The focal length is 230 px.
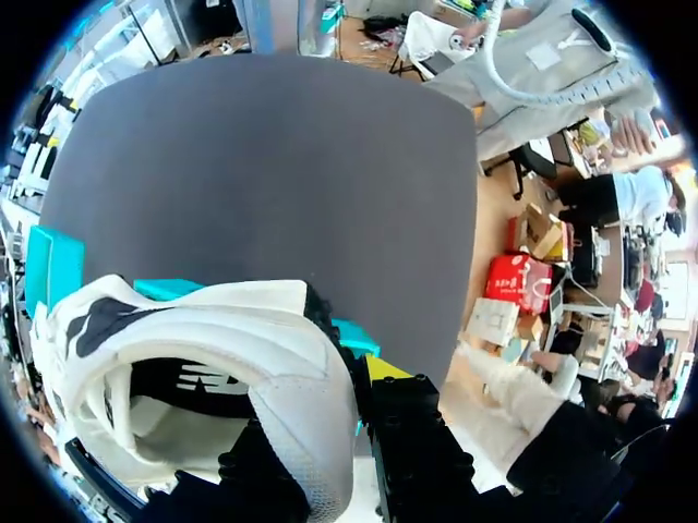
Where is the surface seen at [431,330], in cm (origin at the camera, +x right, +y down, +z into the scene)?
(17.5, 13.3, 44.5)

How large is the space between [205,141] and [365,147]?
35.9cm

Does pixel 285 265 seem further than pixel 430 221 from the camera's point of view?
No

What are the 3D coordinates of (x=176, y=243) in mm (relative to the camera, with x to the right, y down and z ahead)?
(-345, -47, 372)

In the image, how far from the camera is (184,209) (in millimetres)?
377

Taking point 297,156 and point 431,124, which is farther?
point 431,124

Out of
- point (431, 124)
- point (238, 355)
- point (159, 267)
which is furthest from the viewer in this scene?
point (431, 124)

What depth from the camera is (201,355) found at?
61 millimetres

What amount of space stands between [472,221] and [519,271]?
2.906ft

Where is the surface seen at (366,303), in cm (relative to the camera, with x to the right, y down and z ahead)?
(3.7, 6.8, 42.6)

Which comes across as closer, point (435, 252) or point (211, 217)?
point (211, 217)

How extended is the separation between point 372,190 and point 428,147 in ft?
0.621

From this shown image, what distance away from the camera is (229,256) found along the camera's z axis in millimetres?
390

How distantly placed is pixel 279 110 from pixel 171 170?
27.9cm

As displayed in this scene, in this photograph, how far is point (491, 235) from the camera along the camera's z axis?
1329 mm

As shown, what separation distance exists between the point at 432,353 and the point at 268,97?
688mm

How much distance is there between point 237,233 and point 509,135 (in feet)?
2.875

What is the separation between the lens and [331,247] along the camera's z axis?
0.420m

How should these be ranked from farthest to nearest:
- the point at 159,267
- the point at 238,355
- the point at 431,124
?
the point at 431,124 > the point at 159,267 > the point at 238,355

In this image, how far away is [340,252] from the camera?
1.385ft

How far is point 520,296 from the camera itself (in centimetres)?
99.6

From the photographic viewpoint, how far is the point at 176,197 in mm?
373

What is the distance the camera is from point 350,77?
44.3 cm
